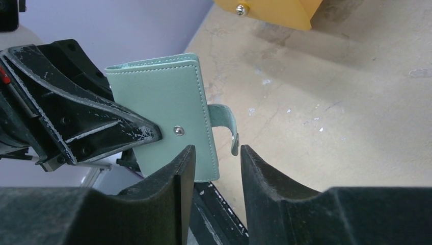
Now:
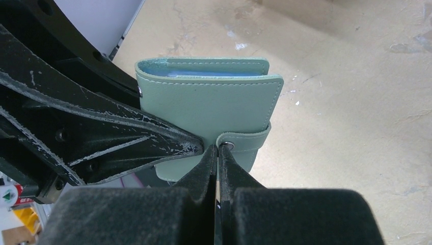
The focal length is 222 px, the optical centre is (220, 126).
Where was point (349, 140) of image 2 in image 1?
[377, 163]
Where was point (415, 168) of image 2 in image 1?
out of view
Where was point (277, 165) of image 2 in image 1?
hidden
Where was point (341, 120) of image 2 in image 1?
[366, 144]
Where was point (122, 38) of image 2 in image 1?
hidden
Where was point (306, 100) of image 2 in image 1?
[330, 126]
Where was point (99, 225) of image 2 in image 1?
on the gripper
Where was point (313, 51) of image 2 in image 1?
[333, 82]
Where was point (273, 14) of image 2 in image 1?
[295, 53]
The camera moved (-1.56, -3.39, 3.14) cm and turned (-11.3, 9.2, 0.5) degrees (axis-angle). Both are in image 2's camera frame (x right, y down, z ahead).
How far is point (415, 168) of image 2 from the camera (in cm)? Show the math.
Match in image 1: out of view, so can't triangulate
Depth ~ 28.1 cm
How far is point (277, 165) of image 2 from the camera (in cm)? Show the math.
Match in image 1: hidden, so can't triangulate
Depth ~ 37.0 cm
